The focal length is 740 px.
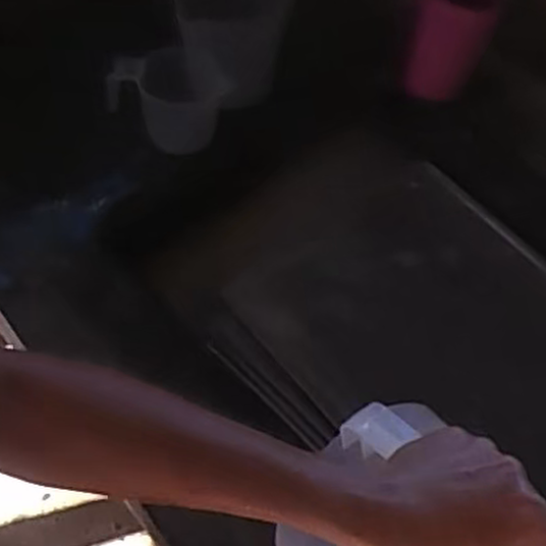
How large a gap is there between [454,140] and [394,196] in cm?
9.8

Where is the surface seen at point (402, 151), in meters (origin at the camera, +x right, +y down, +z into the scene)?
(0.159, -0.150, 0.920)

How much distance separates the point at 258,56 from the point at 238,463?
22.16 inches

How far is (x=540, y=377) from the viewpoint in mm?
807

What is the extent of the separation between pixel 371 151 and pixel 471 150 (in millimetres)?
120

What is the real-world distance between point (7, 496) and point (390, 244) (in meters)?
0.870

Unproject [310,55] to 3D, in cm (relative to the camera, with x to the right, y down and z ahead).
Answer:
(4.2, -24.9, 84.7)

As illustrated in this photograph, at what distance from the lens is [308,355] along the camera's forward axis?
2.658 ft

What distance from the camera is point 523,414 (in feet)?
2.620

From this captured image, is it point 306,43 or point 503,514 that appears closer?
point 503,514

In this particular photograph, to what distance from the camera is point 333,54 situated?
2.797 feet

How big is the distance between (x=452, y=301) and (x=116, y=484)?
538mm

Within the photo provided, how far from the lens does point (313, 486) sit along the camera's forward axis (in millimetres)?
364

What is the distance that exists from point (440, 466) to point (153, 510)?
0.324m

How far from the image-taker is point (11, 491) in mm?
1310

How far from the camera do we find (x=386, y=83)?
892 millimetres

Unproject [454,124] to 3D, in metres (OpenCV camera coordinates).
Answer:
(0.221, -0.181, 0.911)

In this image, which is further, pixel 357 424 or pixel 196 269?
pixel 196 269

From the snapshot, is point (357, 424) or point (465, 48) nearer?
point (357, 424)

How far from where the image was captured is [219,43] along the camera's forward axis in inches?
31.57

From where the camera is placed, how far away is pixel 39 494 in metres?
1.321

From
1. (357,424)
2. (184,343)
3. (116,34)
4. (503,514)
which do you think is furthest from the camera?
(116,34)

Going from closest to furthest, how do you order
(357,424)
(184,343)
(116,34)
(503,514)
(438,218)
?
1. (503,514)
2. (357,424)
3. (184,343)
4. (438,218)
5. (116,34)
